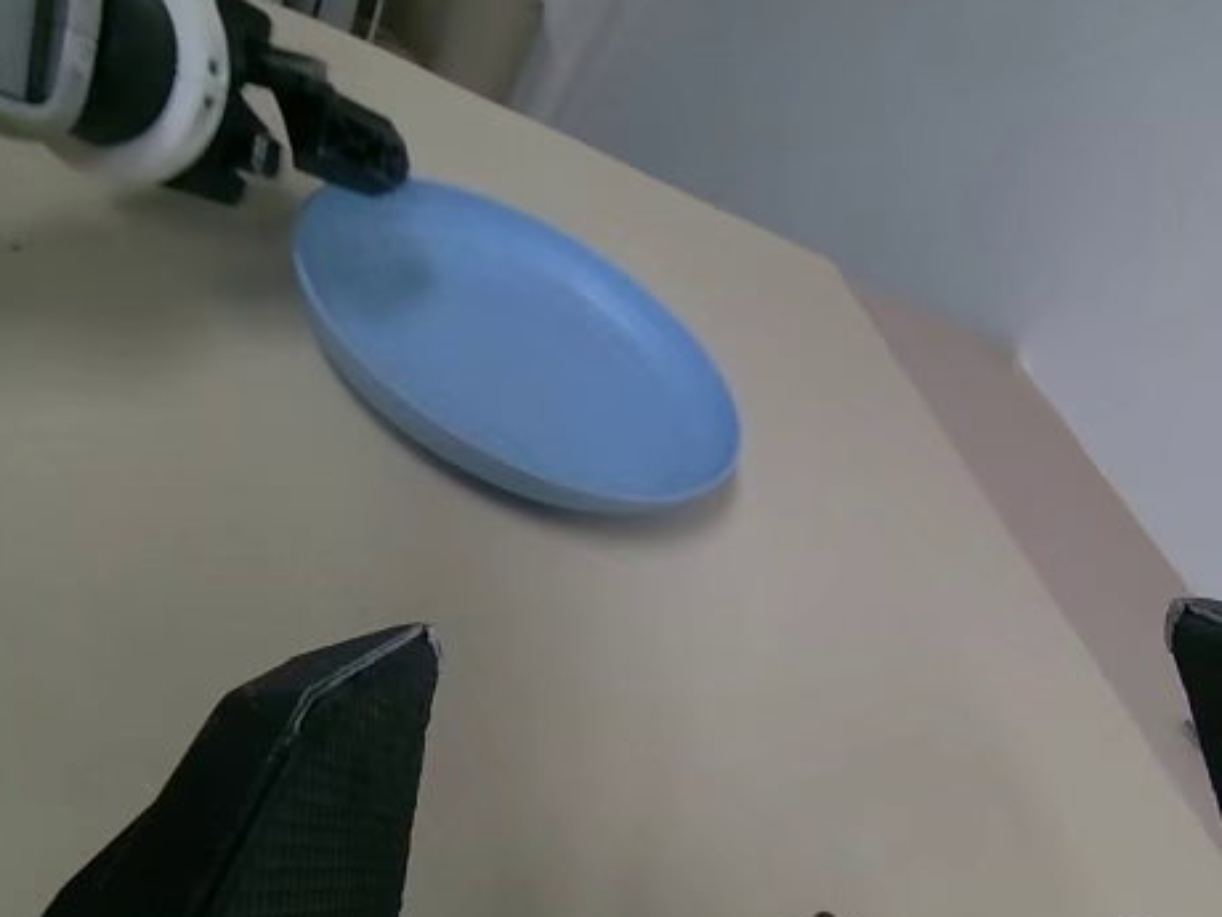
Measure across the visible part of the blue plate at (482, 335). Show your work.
Real span ≈ 18.5 cm
Endpoints: (296, 242), (735, 462)
Span in pixels = √((735 - 296)² + (462 - 242)²) = 491 px
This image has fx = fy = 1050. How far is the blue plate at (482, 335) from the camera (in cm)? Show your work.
Depth = focal length × real span / span in pixels = 1050 × 18.5 / 491 = 39.6 cm
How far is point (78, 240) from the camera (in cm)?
34.6
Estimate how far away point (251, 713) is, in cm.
7.3
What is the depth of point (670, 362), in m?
0.48
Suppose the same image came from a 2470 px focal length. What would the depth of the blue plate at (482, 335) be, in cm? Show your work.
Depth = focal length × real span / span in pixels = 2470 × 18.5 / 491 = 93.1 cm
